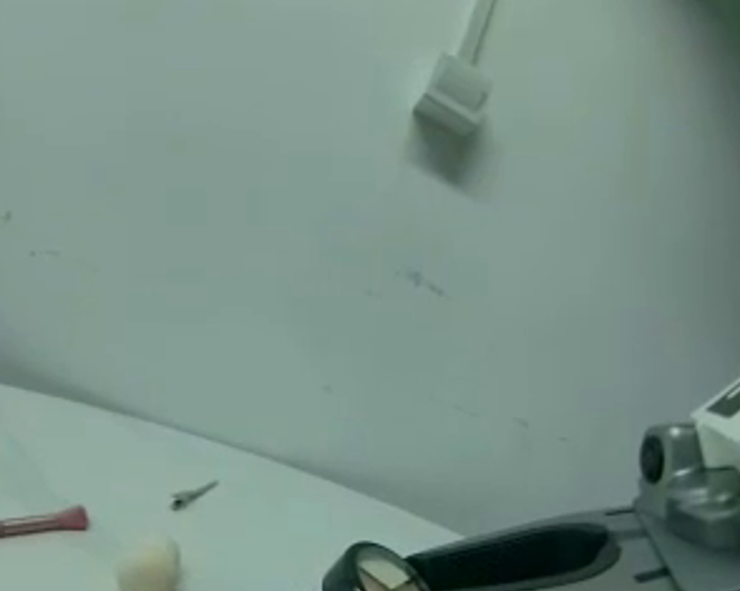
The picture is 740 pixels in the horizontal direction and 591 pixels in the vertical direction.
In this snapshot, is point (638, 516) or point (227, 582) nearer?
point (638, 516)

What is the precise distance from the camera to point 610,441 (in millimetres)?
687

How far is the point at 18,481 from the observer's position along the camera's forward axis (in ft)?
0.73

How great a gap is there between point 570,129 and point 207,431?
763 mm

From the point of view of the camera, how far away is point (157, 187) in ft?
1.52

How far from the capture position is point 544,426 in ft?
2.08

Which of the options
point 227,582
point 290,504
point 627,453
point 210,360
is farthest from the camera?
point 627,453

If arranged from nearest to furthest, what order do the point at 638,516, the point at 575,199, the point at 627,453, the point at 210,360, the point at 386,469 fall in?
the point at 638,516
the point at 210,360
the point at 386,469
the point at 575,199
the point at 627,453

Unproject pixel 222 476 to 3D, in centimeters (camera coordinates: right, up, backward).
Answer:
(-17.7, -21.1, -39.4)

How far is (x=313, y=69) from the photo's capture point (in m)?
0.52

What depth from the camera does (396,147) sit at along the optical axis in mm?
552

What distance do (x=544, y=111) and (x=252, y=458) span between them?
72.0 cm

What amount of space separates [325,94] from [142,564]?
0.57 meters

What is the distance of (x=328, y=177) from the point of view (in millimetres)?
526

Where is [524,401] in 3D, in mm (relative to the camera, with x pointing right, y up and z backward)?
(270, -170, -619)

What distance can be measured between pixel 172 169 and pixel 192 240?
98mm

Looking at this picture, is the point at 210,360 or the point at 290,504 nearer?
the point at 290,504

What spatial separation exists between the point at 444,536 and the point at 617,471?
49.8 cm

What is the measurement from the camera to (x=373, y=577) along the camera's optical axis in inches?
4.65

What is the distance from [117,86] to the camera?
0.45m

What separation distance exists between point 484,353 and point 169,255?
18.92 inches

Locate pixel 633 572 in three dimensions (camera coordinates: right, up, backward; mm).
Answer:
(79, -72, -78)

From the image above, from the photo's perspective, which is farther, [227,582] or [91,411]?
[91,411]
